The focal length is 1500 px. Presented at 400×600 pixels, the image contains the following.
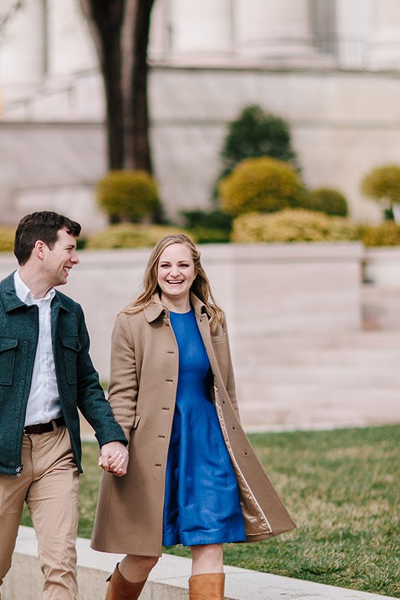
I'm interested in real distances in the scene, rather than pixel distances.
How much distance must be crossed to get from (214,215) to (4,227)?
4322 mm

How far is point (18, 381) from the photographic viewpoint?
625 cm

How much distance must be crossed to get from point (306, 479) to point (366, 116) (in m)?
22.6

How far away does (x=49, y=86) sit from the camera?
37.5m

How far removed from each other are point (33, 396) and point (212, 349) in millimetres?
809

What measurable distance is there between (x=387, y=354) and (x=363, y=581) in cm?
1003

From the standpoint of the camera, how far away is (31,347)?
6287 mm

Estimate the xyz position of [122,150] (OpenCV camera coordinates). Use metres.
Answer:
(-1.27, -2.46, 24.58)

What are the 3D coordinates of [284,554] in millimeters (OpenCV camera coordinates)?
(459, 1381, 8127)

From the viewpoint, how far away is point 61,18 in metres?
39.3

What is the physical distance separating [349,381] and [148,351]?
34.1 feet

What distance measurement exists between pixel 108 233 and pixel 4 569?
1469 cm

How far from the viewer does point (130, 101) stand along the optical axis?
23.9 meters

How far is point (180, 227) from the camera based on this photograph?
26.2 metres

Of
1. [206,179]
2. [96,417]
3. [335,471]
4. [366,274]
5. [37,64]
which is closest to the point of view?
[96,417]

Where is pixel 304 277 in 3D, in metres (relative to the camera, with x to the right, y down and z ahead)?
(1.31, -0.28, 18.70)

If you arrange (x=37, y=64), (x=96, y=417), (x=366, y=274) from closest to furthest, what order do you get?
(x=96, y=417)
(x=366, y=274)
(x=37, y=64)

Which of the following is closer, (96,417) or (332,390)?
(96,417)

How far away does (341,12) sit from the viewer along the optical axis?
1549 inches

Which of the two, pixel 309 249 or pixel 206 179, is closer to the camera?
pixel 309 249

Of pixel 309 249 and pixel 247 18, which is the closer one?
pixel 309 249

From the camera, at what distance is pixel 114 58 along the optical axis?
23.6 metres

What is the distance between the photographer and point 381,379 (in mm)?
16373
